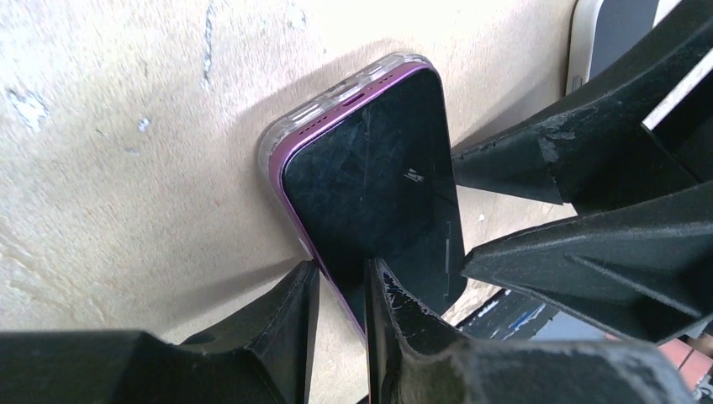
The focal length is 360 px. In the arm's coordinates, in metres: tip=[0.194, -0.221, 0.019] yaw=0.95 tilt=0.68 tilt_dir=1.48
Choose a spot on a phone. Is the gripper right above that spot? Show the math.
Phone: pixel (355, 151)
Spot straight below the gripper: (343, 266)
Offset right in the image ≈ 0.001 m
Offset up in the image ≈ 0.052 m
Image right, in the arm's axes = (cos(yaw), sin(yaw)) = (cos(0.95), sin(0.95)) = (0.582, 0.813)
Image up, in the arm's axes = (-sin(yaw), cos(yaw)) = (-0.813, 0.582)
Move = offset right * image right + offset up * image up = 0.001 * (0.582, 0.813) + 0.052 * (-0.813, 0.582) = (-0.042, 0.031) m
Target = tip + move = (0.194, -0.221) + (-0.042, 0.031) = (0.152, -0.190) m
Distance to move = sqrt((-0.042)^2 + 0.031^2) = 0.052 m
Lined up (within 0.02 m)? 0.052 >= 0.02, so no
